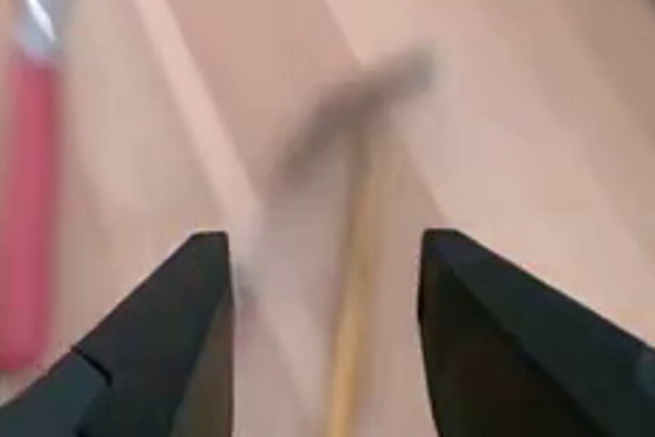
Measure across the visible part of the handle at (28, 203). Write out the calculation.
Physical span ~ 9.6 cm
Edge pixels: (10, 374), (44, 63)
Span in the image = sqrt((44 - 10)**2 + (374 - 63)**2) = 313 px
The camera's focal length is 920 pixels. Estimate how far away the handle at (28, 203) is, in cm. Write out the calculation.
Depth = focal length * physical span / span in the image = 920 * 9.6 / 313 = 28.2 cm
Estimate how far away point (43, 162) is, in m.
0.28
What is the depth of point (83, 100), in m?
0.29
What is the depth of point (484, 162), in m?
0.27
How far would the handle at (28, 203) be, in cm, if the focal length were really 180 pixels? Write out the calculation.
Depth = focal length * physical span / span in the image = 180 * 9.6 / 313 = 5.5 cm
